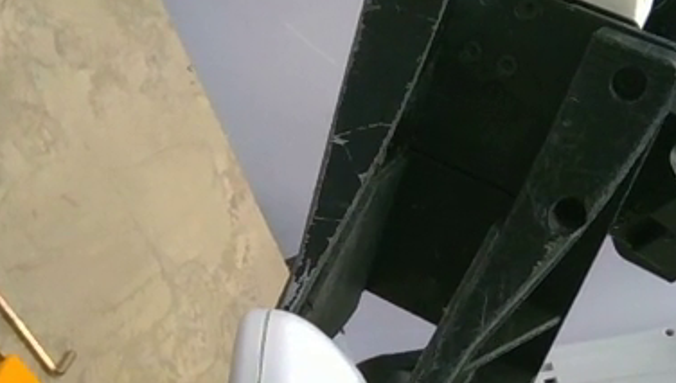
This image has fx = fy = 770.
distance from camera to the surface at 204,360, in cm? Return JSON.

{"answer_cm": 53}

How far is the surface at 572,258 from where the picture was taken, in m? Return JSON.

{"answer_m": 0.20}

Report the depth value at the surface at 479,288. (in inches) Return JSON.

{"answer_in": 7}

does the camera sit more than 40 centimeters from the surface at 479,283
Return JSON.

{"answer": false}

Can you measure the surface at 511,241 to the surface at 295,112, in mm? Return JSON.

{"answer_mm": 594}

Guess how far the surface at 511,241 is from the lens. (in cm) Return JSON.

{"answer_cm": 18}

